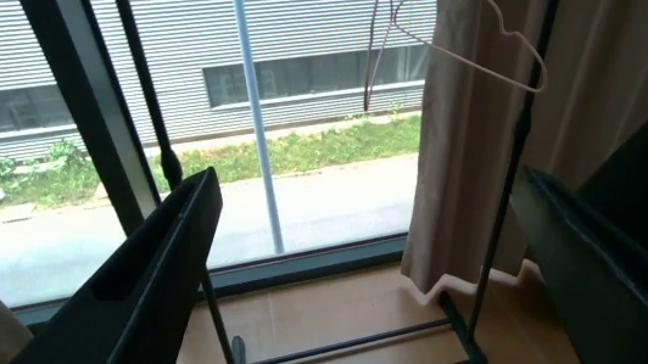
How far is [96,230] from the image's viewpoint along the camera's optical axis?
4.558ft

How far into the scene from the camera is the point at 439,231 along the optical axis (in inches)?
50.88

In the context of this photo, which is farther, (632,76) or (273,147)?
(273,147)

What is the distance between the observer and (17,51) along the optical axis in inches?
41.14

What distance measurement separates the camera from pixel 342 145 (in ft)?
4.695

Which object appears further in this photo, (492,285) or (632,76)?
(492,285)

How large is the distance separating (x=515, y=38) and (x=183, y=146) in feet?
3.322

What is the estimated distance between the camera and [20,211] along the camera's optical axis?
1.291 metres

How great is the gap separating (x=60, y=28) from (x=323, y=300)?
1.164 m

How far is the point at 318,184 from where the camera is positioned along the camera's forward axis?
1.506 m

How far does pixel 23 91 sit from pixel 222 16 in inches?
22.42

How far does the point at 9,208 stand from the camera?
4.188 feet

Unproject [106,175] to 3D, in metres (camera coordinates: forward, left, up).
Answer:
(1.096, 0.587, 0.016)

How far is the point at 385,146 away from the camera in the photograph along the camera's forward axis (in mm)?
1469

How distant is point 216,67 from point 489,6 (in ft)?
2.478

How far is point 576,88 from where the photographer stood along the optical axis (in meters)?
1.020

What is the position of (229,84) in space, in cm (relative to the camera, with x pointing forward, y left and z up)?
(123.5, 28.6, 29.7)

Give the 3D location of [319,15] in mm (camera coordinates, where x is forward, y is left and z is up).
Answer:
(1155, 11, 477)

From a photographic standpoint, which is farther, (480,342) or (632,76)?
(480,342)

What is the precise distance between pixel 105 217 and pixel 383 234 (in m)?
1.053

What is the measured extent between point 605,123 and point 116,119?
1376mm
